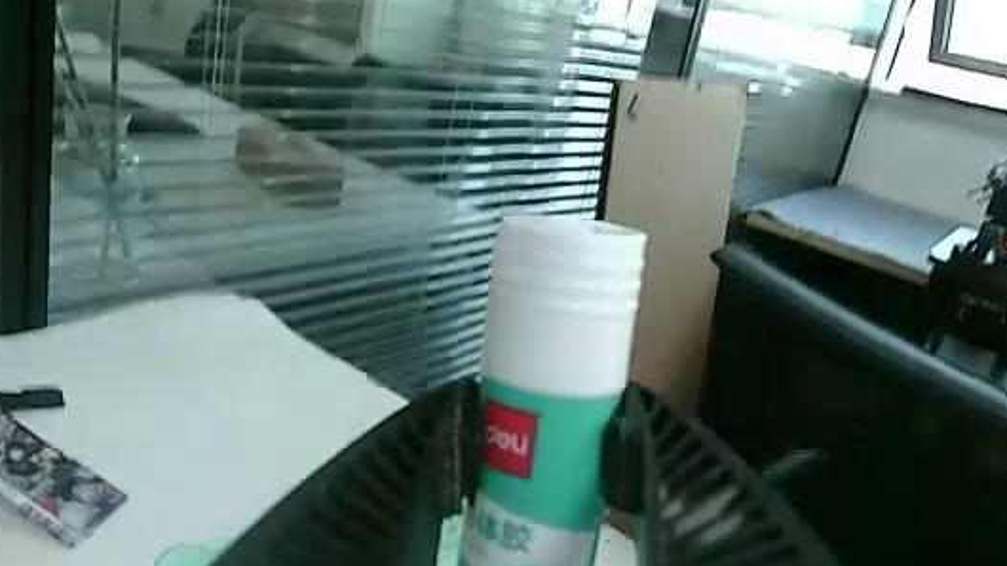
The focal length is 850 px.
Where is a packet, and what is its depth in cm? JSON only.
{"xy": [35, 466], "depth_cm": 49.4}
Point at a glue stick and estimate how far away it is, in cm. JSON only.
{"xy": [550, 435], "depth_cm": 12.6}
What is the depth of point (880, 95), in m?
1.835
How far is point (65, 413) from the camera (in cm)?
58.1
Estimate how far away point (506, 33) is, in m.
1.018
